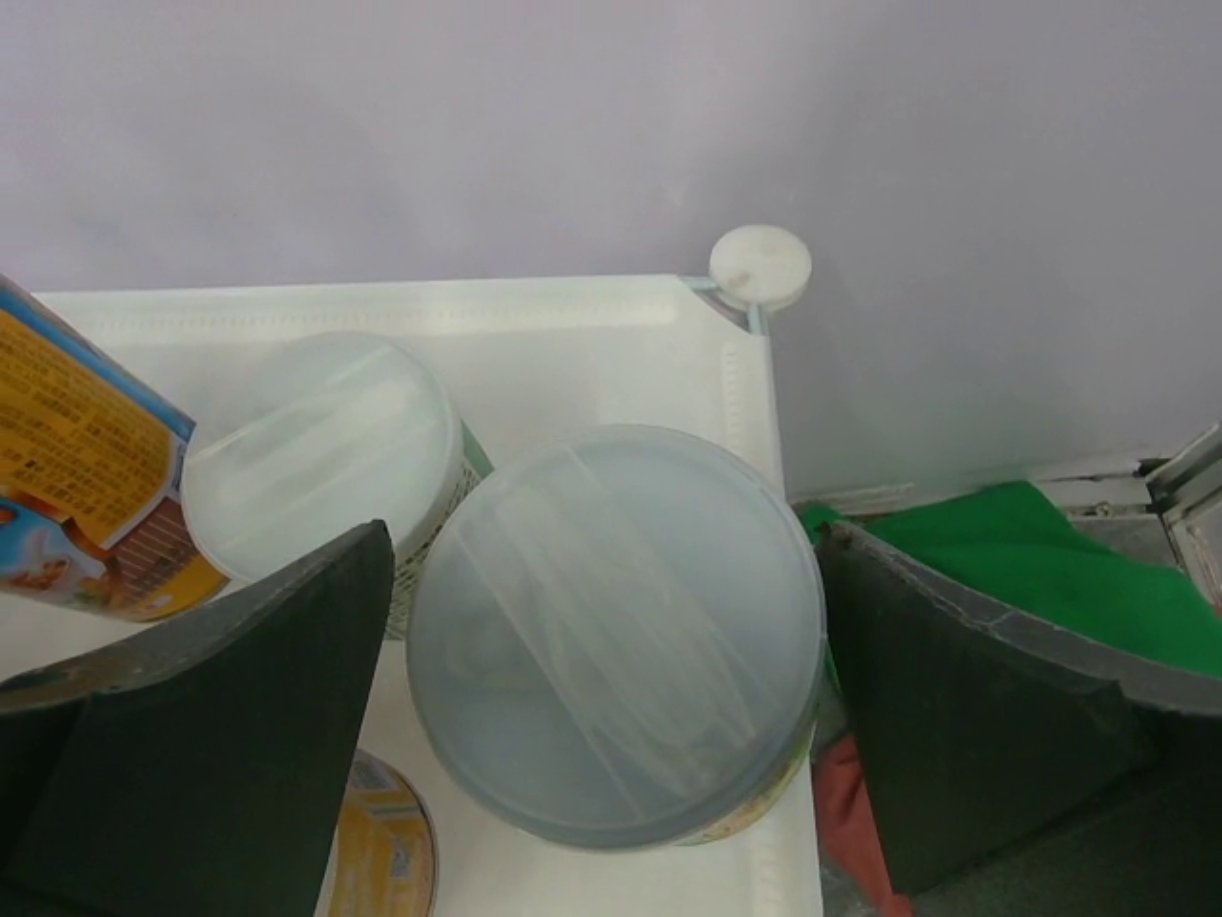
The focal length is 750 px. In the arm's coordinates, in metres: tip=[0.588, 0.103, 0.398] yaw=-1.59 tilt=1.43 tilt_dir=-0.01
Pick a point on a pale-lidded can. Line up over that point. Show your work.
Pale-lidded can: at (615, 633)
Going straight down, the gripper lands at: (601, 545)
Gap right in the picture ~ 0.003 m
Gap up in the picture ~ -0.023 m
Picture right, in the arm's axes = (cos(yaw), sin(yaw)) = (cos(-1.59), sin(-1.59)) = (-0.019, -1.000)
Picture up, in the arm's axes = (-sin(yaw), cos(yaw)) = (1.000, -0.019)
Move = gap right * picture right + gap up * picture up = 0.003 * (-0.019, -1.000) + (-0.023) * (1.000, -0.019) = (-0.023, -0.003) m
New position = tip + move = (0.588, 0.103) + (-0.023, -0.003) = (0.565, 0.100) m
Distance to move = sqrt((-0.023)**2 + (-0.003)**2) = 0.023 m
Lined up before the move (within 0.02 m)? 0.023 >= 0.02, so no
